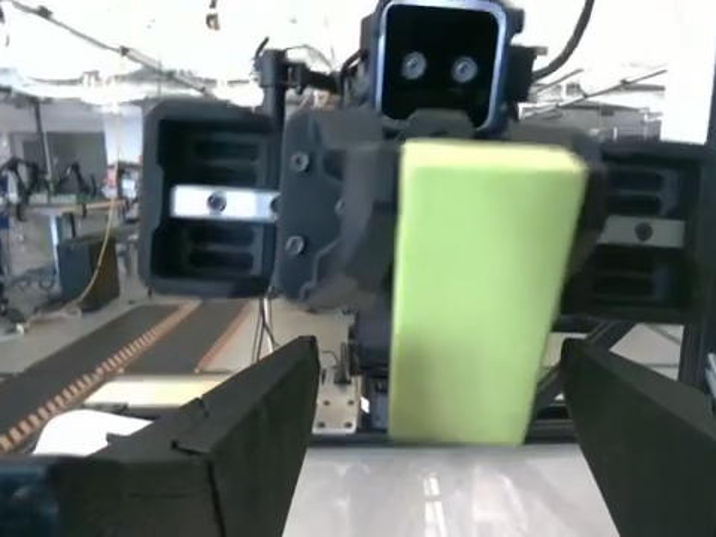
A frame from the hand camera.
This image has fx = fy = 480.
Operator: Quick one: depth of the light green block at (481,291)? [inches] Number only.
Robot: 3.3
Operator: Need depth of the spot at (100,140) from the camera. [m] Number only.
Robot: 4.692
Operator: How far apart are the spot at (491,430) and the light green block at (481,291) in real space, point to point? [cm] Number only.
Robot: 2.9
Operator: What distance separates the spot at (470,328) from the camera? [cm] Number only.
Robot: 8.7
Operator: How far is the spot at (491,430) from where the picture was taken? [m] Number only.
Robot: 0.093
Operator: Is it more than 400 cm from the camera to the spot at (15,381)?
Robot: no
